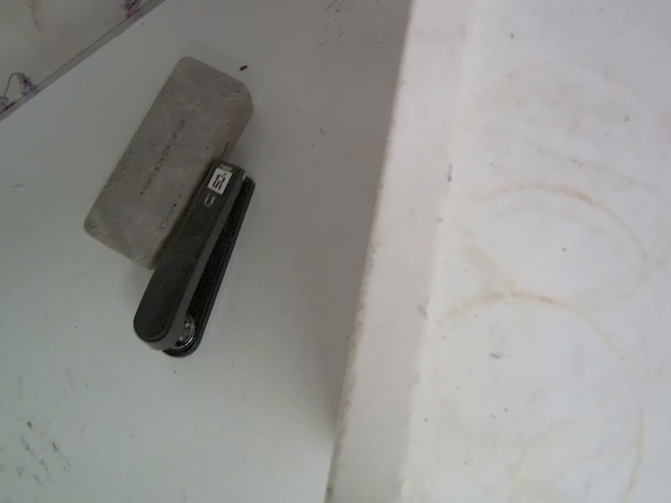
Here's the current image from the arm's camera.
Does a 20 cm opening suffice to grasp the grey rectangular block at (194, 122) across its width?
yep
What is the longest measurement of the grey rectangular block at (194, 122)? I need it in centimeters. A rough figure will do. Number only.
16
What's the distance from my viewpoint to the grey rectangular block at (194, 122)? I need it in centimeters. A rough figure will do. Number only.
36
